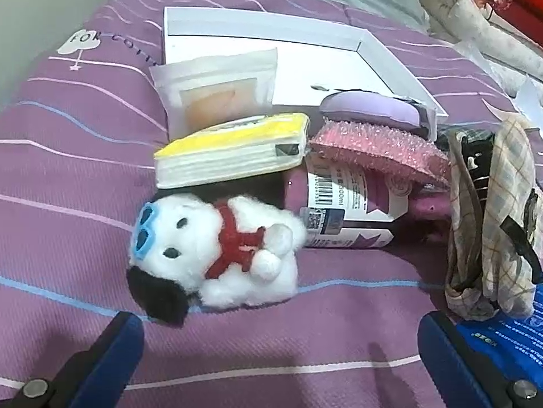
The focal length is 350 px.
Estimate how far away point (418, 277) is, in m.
0.179
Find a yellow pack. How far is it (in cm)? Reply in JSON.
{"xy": [226, 151], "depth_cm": 14.3}
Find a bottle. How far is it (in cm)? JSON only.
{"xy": [341, 207], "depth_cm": 17.8}
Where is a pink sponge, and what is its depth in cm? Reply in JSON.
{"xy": [376, 149], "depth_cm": 16.5}
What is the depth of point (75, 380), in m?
0.068
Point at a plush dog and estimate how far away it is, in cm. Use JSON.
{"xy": [215, 248], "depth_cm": 13.5}
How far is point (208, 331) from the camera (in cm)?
13.6
